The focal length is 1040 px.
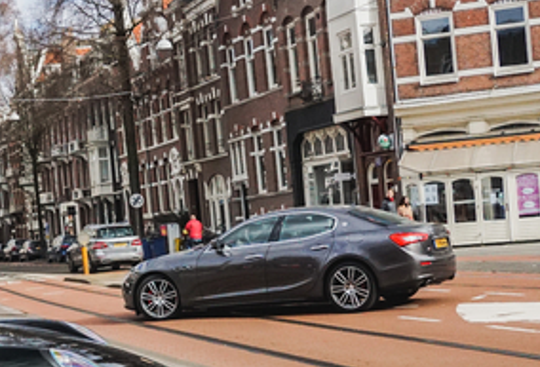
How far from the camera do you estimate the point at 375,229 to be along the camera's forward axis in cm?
1357

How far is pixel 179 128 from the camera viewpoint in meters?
52.4

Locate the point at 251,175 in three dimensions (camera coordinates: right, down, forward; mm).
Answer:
(-753, -301, 42761)

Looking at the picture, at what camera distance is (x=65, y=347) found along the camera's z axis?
177 inches

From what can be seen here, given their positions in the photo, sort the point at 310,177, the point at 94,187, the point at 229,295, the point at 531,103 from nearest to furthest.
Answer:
the point at 229,295
the point at 531,103
the point at 310,177
the point at 94,187

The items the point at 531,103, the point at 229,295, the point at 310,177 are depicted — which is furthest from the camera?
the point at 310,177

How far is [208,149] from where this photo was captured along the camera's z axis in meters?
48.7

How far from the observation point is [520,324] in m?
11.4

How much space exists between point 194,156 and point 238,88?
25.4 ft

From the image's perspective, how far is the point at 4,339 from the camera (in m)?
4.48

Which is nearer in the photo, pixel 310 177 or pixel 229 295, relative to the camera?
pixel 229 295

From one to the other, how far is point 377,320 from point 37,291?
14288mm

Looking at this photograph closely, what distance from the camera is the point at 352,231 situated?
44.5ft

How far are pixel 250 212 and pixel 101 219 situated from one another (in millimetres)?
28128

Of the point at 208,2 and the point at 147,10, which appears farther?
the point at 208,2

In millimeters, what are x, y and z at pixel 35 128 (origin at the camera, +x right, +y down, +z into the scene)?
(-13033, -3097, 57337)

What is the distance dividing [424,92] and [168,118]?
77.7 feet

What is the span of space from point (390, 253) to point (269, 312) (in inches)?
82.6

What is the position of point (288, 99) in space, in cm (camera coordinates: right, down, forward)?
(62, -303, 3861)

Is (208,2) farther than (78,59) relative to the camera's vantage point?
Yes

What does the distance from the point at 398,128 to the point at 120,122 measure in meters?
31.4

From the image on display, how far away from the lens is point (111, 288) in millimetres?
24639

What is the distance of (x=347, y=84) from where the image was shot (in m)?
34.4
